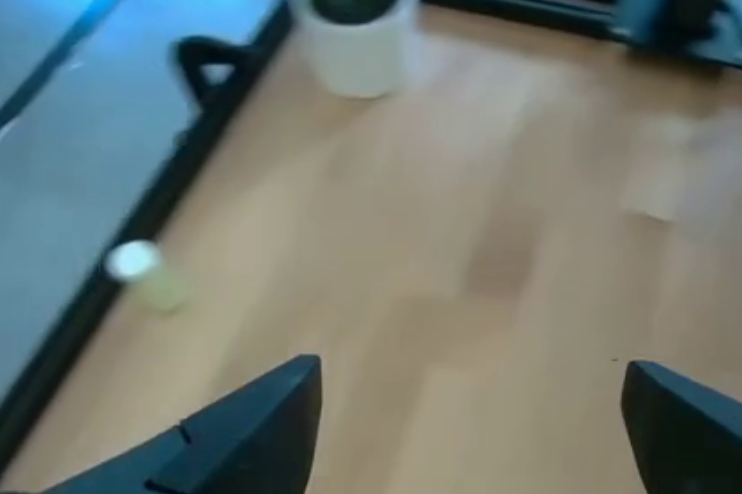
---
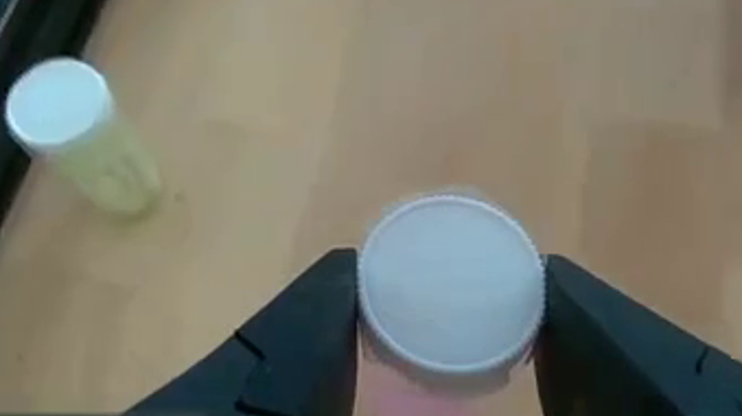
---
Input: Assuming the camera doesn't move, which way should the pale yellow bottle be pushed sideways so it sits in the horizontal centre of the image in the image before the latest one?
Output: right
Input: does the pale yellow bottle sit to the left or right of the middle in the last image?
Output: left
